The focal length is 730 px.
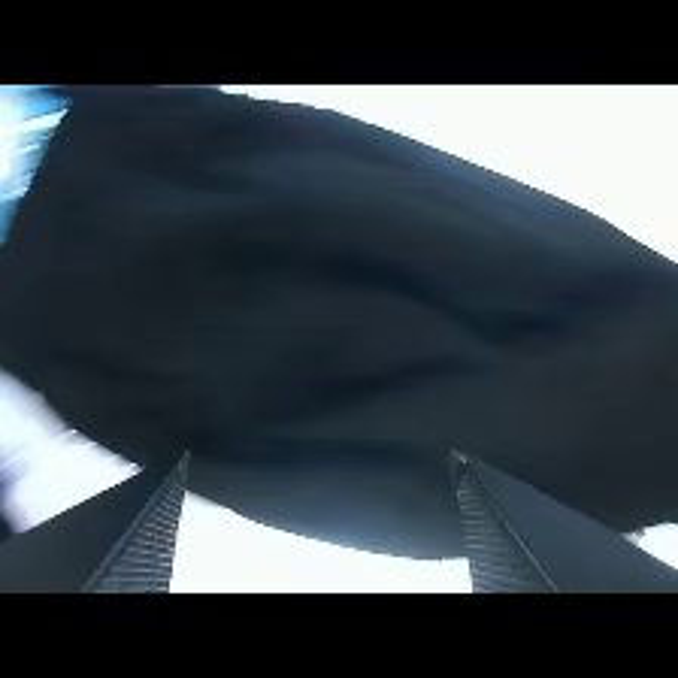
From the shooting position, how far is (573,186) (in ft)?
1.109

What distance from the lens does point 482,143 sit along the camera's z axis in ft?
1.108

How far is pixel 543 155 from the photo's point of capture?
0.337 metres
